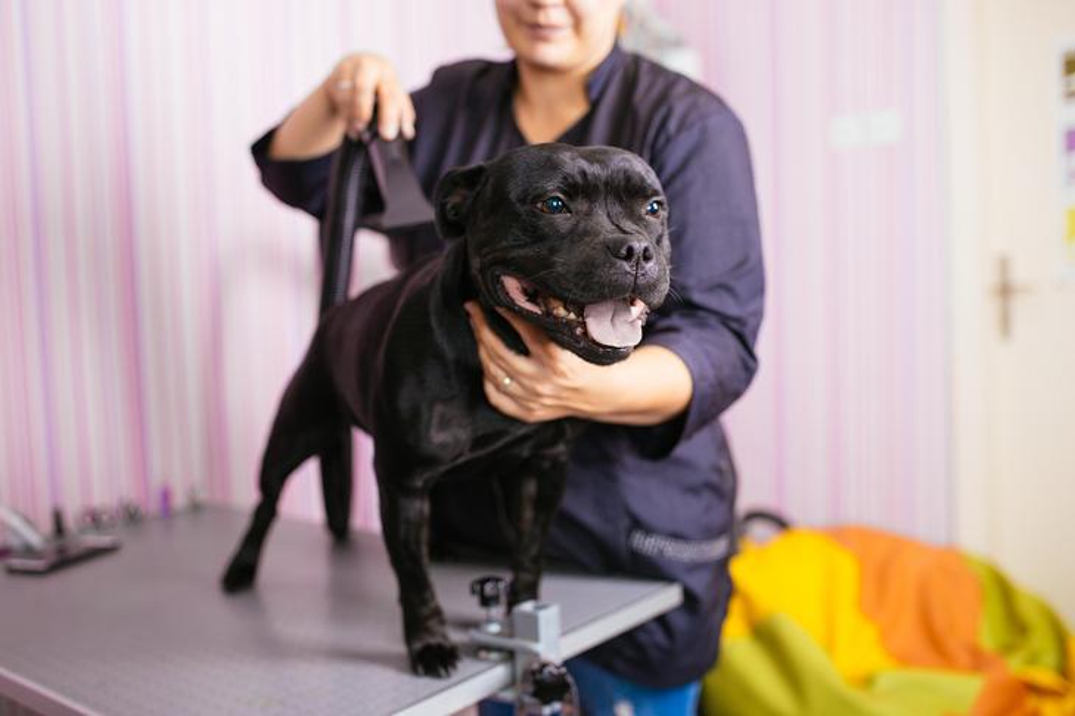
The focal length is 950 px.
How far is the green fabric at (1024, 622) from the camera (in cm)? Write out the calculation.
Endpoints: (968, 555), (1064, 675)
Physical span ≈ 34.0 cm
Span in the image = √((1064 - 968)² + (675 - 555)²) = 154 px
Depth = focal length · physical span / span in the image = 950 · 34.0 / 154 = 209.7 cm
